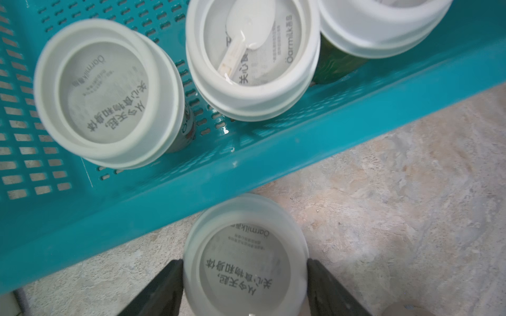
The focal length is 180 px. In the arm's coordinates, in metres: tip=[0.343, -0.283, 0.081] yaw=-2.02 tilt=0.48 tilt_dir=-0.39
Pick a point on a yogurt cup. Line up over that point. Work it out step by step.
Yogurt cup: at (113, 110)
Spot straight below the gripper: (246, 264)
Gap right in the picture ≈ -0.068 m
Gap up in the picture ≈ 0.076 m
Picture right, in the arm's axes = (cos(yaw), sin(yaw)) = (cos(-2.02), sin(-2.02)) = (-0.434, -0.901)
Picture up, in the arm's axes = (-sin(yaw), cos(yaw)) = (0.901, -0.434)
Move = gap right * picture right + gap up * picture up = -0.068 * (-0.434, -0.901) + 0.076 * (0.901, -0.434) = (0.098, 0.028) m
Goal = tip + move = (0.343, -0.283) + (0.098, 0.028) = (0.441, -0.255) m
Distance to move = sqrt(0.098^2 + 0.028^2) = 0.102 m
Lined up before the move (within 0.02 m)? 0.102 >= 0.02, so no
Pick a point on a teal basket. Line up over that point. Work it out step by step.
Teal basket: at (352, 110)
Spot straight below the gripper: (246, 264)
Gap right in the picture ≈ 0.047 m
Gap up in the picture ≈ 0.071 m
Picture right, in the arm's axes = (cos(yaw), sin(yaw)) = (cos(-2.02), sin(-2.02)) = (-0.434, -0.901)
Picture up, in the arm's axes = (-sin(yaw), cos(yaw)) = (0.901, -0.434)
Move = gap right * picture right + gap up * picture up = 0.047 * (-0.434, -0.901) + 0.071 * (0.901, -0.434) = (0.044, -0.073) m
Goal = tip + move = (0.343, -0.283) + (0.044, -0.073) = (0.387, -0.356) m
Distance to move = sqrt(0.044^2 + (-0.073)^2) = 0.085 m
Lined up before the move (within 0.02 m)? 0.085 >= 0.02, so no
